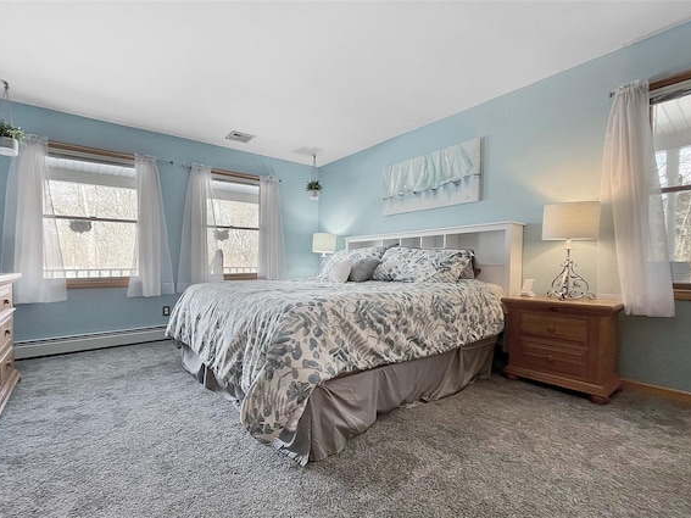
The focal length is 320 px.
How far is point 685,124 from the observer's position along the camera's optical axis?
2.24 meters

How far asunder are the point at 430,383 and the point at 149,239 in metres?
3.29

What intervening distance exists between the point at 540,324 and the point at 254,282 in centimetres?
230

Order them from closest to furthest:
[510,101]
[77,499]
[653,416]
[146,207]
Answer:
1. [77,499]
2. [653,416]
3. [510,101]
4. [146,207]

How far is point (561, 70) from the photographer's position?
2.66m

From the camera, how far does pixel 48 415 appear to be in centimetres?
186

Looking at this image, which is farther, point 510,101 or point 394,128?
point 394,128

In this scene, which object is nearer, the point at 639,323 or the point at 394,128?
the point at 639,323

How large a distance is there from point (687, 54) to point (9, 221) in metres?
5.56

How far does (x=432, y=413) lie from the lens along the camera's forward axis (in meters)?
1.95

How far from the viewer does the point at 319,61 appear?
97.6 inches

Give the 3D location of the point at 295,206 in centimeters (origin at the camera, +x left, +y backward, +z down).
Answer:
(79, -499, -81)

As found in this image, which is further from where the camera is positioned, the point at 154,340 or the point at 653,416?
the point at 154,340

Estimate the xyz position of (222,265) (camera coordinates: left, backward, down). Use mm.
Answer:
(1606, -4150, 79)

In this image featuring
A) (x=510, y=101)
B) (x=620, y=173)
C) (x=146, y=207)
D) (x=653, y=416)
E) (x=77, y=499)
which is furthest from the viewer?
(x=146, y=207)

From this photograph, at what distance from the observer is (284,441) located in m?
1.54

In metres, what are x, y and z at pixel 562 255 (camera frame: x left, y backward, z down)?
(-1.76, -2.68, -0.03)

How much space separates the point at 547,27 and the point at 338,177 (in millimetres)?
3093

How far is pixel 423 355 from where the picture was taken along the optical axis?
79.2 inches

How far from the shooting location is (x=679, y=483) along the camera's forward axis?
53.7 inches

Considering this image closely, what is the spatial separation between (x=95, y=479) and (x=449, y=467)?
150 cm

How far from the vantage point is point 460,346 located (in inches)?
90.8

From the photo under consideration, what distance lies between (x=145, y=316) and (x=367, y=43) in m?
3.62
